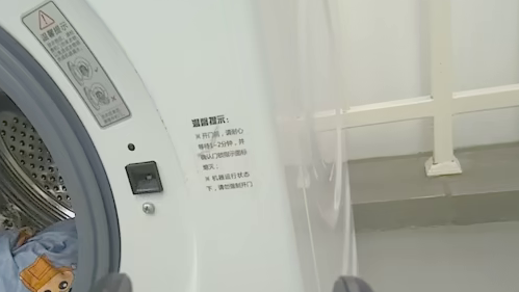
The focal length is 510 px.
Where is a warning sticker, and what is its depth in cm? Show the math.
Location: (48, 24)
Endpoints: (36, 9), (119, 121)
Size in pixels = √((119 - 36)² + (121 - 9)²) = 139 px
True size ≈ 8.2 cm
Depth = focal length · true size / size in pixels = 510 · 8.2 / 139 = 30.1 cm
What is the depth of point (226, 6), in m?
0.258
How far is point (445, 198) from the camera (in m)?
0.991
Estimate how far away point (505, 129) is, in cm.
105.8
